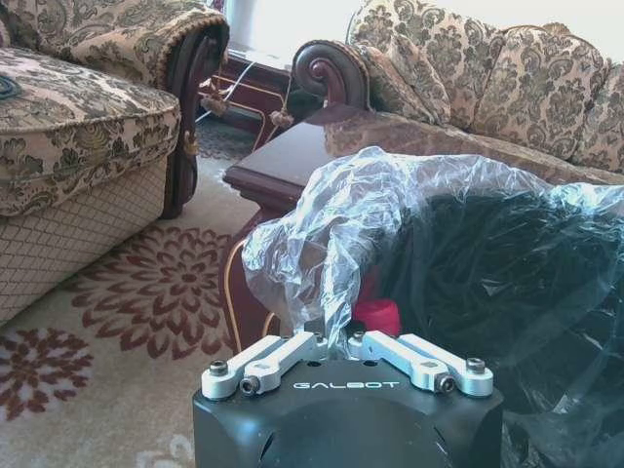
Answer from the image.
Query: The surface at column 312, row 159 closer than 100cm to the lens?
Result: Yes
